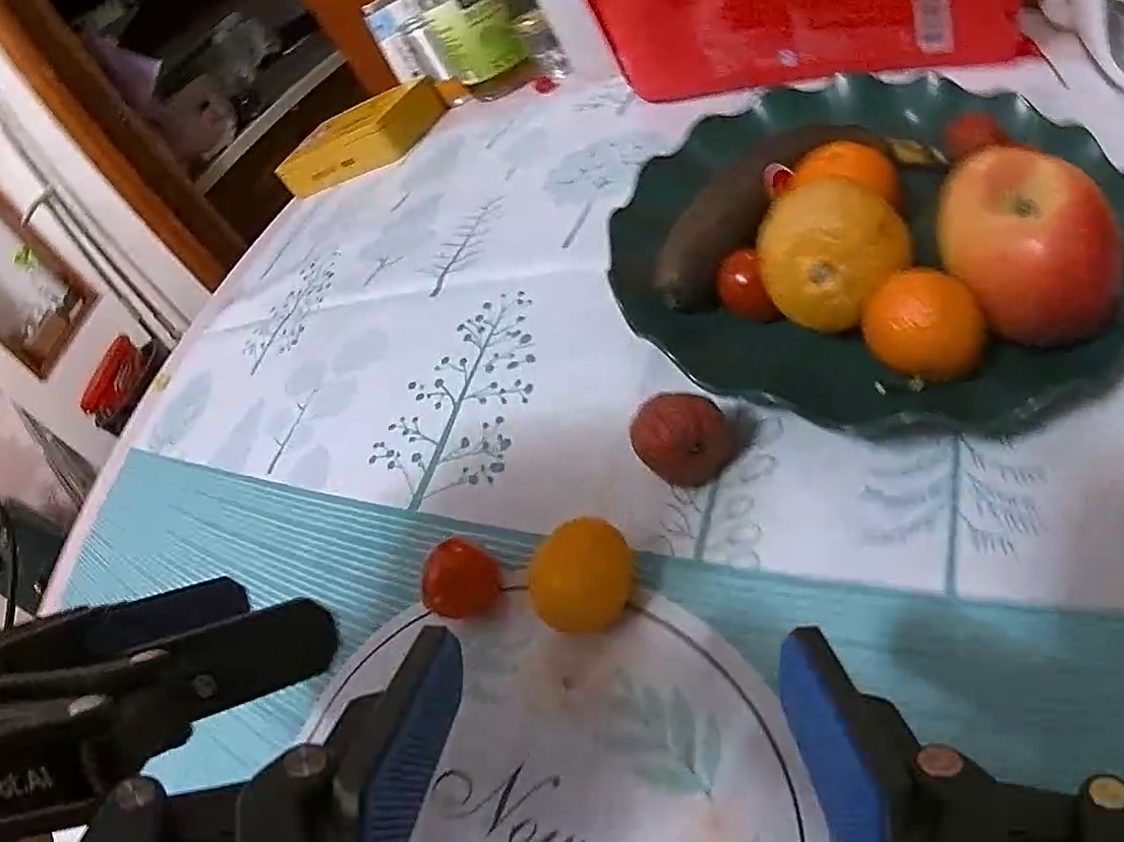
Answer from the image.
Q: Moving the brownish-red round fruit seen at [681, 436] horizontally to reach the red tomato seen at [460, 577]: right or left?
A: Left.
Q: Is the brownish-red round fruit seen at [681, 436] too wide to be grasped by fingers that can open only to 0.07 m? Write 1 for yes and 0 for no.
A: 0
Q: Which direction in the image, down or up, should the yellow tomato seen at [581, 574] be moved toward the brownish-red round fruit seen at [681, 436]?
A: Up.
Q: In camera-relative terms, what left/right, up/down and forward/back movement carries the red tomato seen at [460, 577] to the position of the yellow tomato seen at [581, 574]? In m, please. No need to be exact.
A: Right 0.04 m, up 0.01 m, back 0.02 m.
